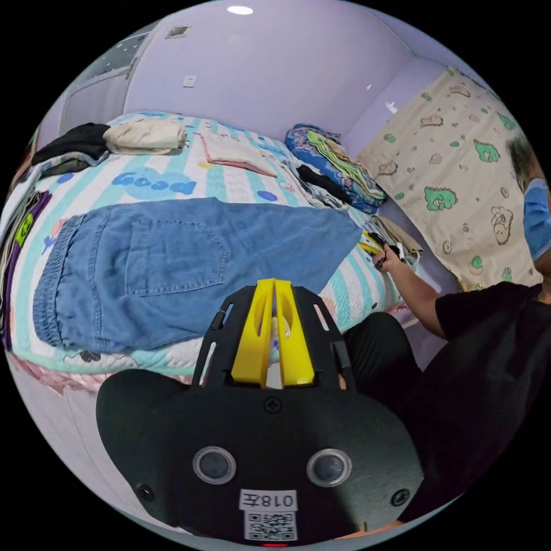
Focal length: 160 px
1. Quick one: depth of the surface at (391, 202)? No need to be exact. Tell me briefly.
The depth is 51 inches.
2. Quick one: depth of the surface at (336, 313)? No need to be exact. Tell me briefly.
The depth is 19 inches.
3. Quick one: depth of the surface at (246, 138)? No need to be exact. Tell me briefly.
The depth is 44 inches.
